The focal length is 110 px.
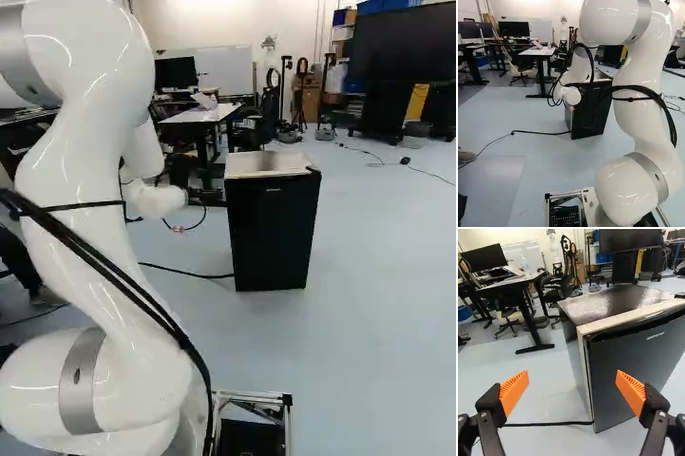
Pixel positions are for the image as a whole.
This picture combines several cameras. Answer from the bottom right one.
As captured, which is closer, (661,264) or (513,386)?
(513,386)

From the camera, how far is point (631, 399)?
0.436 feet

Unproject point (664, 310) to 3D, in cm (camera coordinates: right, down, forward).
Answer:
(30.3, -10.4, 36.2)

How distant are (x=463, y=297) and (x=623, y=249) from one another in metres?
4.10

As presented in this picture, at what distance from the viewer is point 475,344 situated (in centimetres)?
204.0

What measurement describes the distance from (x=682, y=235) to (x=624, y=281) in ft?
12.45

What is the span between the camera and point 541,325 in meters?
1.46

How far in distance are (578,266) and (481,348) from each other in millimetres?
4176

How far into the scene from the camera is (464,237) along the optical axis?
354.2cm

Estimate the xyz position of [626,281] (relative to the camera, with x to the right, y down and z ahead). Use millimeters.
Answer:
(1725, -1906, 3572)

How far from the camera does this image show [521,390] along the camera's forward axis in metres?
0.15

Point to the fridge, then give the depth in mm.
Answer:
[613, 302], 486 mm

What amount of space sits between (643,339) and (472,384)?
1.64m

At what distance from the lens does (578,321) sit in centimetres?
39.3

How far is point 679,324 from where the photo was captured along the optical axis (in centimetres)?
37.3

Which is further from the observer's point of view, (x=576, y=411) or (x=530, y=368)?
(x=530, y=368)

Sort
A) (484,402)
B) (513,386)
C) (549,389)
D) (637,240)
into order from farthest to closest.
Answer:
(637,240), (549,389), (513,386), (484,402)

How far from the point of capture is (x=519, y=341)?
1860 millimetres
